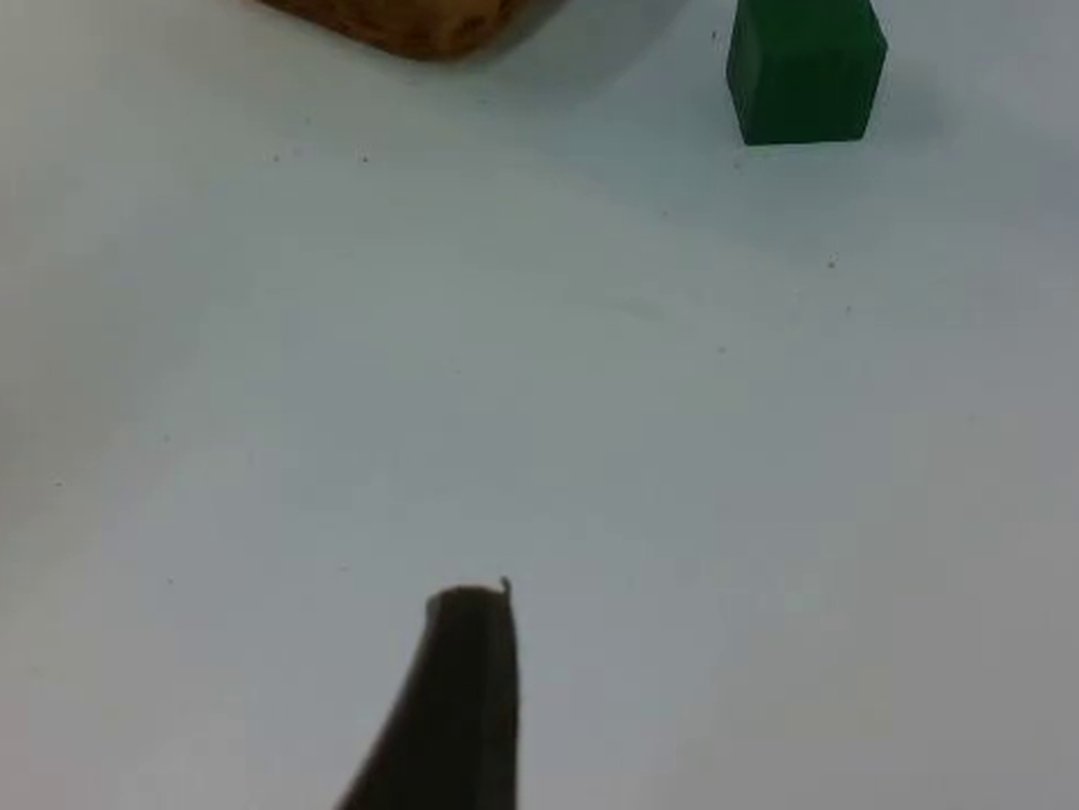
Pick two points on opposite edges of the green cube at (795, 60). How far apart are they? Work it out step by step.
Real size ≈ 6.5 cm
Edge pixels: (730, 64), (885, 55)
Apparent size = sqrt((885 - 730)^2 + (64 - 55)^2) = 155 px
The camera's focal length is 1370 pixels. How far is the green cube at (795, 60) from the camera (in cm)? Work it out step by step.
Distance = focal length * real size / apparent size = 1370 * 6.5 / 155 = 57.5 cm
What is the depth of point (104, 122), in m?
0.604
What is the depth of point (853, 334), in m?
0.507
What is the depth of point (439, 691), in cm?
9.6
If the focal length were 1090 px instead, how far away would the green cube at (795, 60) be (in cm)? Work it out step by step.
Distance = focal length * real size / apparent size = 1090 * 6.5 / 155 = 45.7 cm
